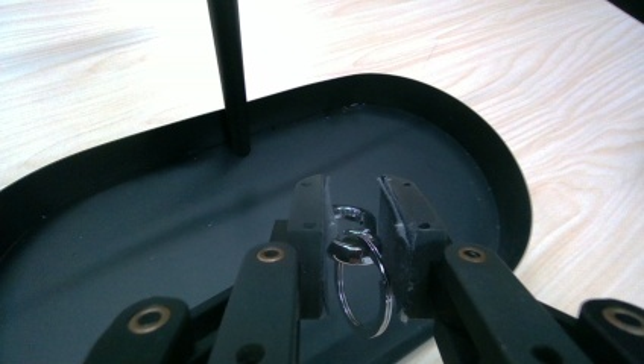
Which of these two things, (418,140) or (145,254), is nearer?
(145,254)

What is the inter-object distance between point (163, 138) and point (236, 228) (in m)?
0.07

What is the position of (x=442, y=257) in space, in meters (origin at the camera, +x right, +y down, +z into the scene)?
(0.027, 0.017, 0.074)

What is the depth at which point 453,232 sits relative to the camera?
0.20 metres

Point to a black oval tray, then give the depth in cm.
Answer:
(471, 150), 23.5 cm

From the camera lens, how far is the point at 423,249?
0.249 ft

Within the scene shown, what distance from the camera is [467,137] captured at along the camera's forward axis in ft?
0.77

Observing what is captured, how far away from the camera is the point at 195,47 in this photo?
10.04 inches

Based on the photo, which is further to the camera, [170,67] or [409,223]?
[170,67]

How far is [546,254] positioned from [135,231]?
0.25 m

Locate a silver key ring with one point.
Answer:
(363, 281)

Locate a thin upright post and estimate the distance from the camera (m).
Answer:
(228,76), 0.163 m

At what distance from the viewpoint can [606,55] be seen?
339 millimetres

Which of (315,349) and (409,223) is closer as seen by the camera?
(409,223)

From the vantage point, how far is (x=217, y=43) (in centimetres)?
15.0

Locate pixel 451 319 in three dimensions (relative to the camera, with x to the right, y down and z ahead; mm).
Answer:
(28, 30, 71)

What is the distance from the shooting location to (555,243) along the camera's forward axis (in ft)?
0.70

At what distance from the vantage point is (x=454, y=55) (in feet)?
0.98

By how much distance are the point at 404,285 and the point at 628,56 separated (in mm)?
428

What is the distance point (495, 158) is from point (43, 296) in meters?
0.27
